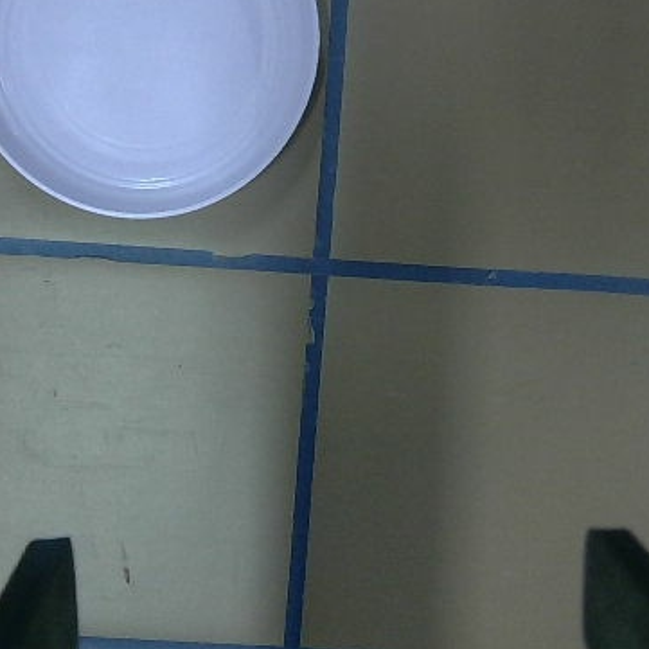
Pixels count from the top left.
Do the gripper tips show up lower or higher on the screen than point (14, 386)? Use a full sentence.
In the image, the gripper tips appear lower than point (14, 386).
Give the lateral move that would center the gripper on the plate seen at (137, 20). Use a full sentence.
Relative to the jaws, the side-to-side position of the plate seen at (137, 20) is 8.6 cm left.
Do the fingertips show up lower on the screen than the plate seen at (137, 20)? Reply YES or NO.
YES.
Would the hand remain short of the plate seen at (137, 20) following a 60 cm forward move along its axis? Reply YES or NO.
NO.
